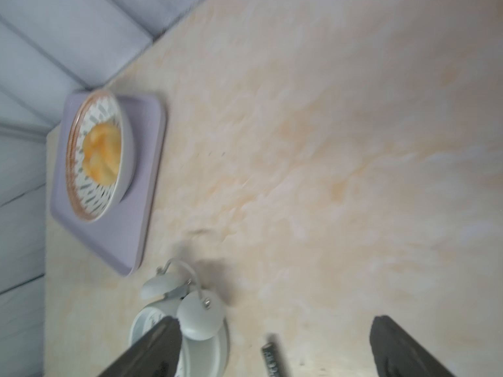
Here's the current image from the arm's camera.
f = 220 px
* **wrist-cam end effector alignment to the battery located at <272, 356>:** 0.2in left, then 5.5in down.
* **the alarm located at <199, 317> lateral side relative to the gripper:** Left.
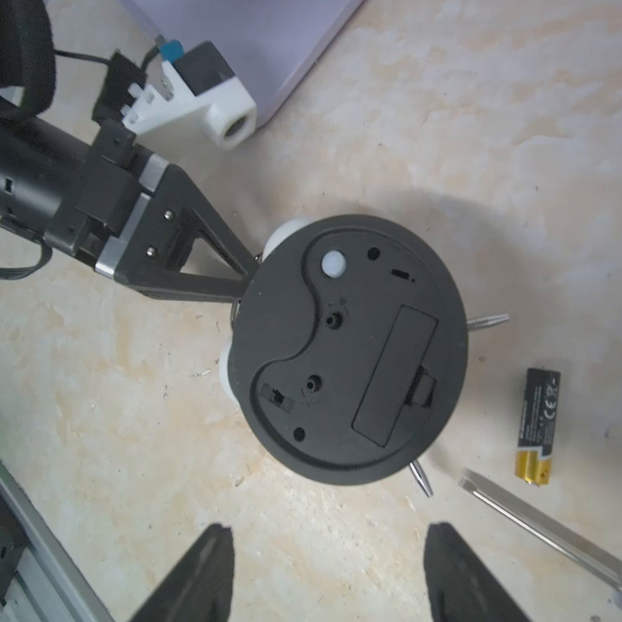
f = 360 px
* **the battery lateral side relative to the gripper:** Right.
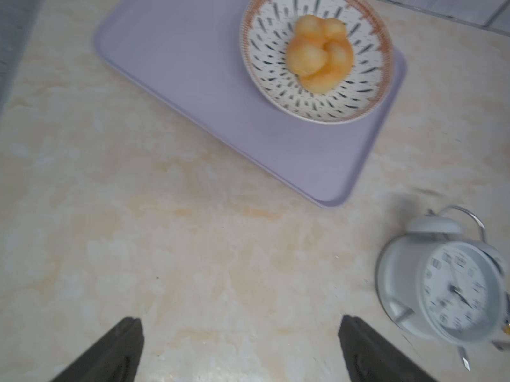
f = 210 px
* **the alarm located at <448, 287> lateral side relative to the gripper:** Right.
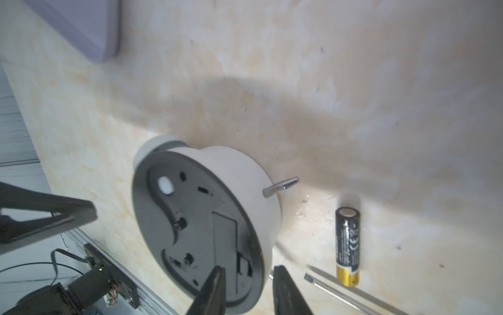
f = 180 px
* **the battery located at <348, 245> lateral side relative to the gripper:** Right.
